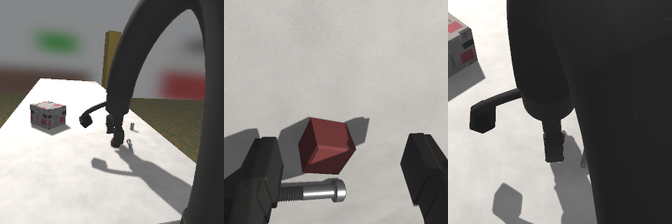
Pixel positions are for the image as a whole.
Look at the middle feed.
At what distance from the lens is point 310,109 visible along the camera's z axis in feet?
0.37

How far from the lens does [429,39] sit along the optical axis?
0.333 feet

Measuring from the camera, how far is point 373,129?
0.13 meters

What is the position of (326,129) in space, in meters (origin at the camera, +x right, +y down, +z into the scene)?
(-0.005, 0.009, 0.112)

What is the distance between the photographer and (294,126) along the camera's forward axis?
0.383ft

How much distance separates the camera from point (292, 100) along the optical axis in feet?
0.34

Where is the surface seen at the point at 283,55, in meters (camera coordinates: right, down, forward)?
(-0.021, -0.023, 0.090)

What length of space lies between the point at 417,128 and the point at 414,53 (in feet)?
0.19

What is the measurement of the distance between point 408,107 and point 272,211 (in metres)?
0.13

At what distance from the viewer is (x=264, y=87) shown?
97mm

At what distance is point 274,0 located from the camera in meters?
0.08

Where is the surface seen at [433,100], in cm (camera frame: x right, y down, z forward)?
(5.7, -0.7, 13.0)

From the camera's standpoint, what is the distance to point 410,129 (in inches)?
5.62

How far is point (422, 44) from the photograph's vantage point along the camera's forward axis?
4.03 inches
